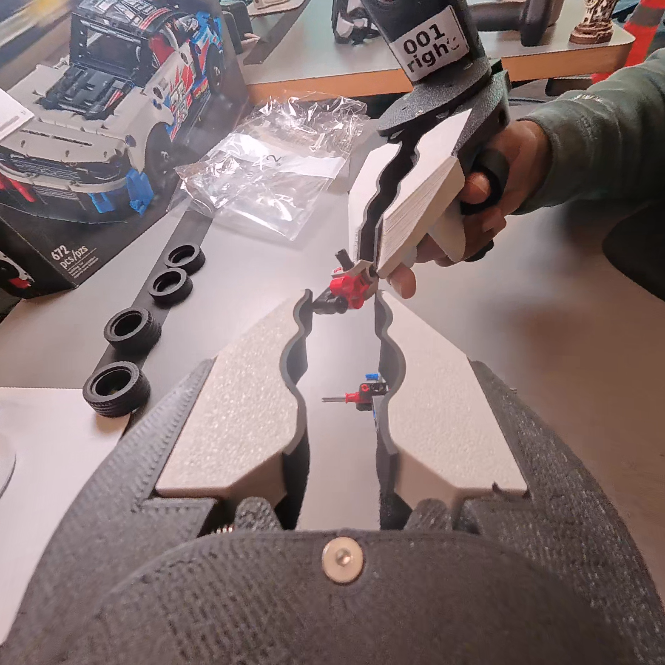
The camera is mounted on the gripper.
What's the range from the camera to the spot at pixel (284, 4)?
Roughly 88.5 centimeters.
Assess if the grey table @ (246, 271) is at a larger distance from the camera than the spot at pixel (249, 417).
Yes.
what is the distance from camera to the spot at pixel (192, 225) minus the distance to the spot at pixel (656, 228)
Roughly 14.6 centimeters.
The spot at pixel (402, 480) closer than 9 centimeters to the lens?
Yes.
